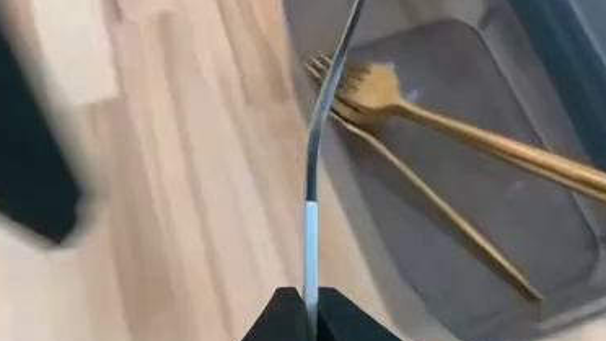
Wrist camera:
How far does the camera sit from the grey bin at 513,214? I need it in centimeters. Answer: Roughly 29 centimeters
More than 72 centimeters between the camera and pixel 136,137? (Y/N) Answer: N
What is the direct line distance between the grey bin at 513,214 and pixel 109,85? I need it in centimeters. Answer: Roughly 24 centimeters
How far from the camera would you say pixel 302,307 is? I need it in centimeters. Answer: Roughly 9 centimeters
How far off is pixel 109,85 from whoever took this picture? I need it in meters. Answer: Roughly 0.31 meters
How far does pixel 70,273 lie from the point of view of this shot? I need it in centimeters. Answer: Roughly 27 centimeters
